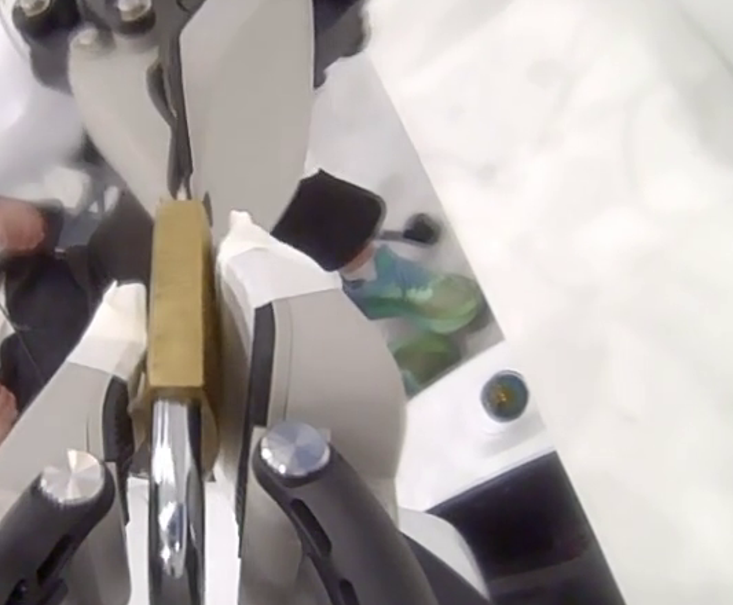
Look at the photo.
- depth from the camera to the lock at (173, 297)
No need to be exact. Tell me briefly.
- Looks like 10 cm.
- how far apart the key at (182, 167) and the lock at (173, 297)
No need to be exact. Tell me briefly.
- About 3 cm.
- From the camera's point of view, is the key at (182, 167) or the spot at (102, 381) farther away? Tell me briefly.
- That would be the key at (182, 167).
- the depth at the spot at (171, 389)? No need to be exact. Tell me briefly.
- That's 9 cm.
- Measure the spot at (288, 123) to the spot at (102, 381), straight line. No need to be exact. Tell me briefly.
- They're about 7 cm apart.
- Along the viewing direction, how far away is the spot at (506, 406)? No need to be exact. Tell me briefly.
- About 66 cm.
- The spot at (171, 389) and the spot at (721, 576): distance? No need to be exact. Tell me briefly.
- I get 24 cm.
